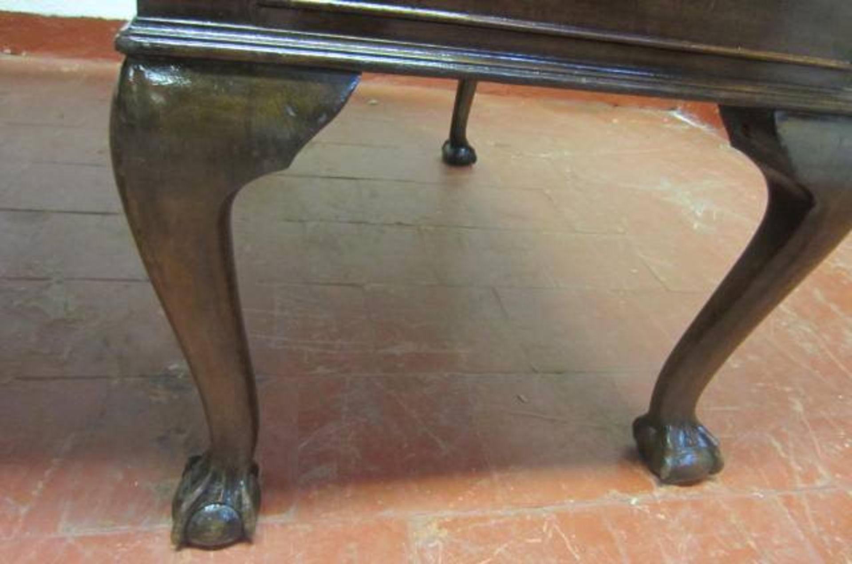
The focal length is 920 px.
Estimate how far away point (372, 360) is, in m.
0.811
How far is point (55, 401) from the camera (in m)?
0.711
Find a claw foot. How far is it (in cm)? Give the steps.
Pixel: (214, 505)
Endpoints: (174, 543), (255, 465)
Apparent size = √((255 - 174)² + (543 - 465)²) = 112 px
Physical size ≈ 7.5 cm
Depth = focal length × physical size / apparent size = 920 × 7.5 / 112 = 61.6 cm
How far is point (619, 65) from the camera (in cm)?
49.4
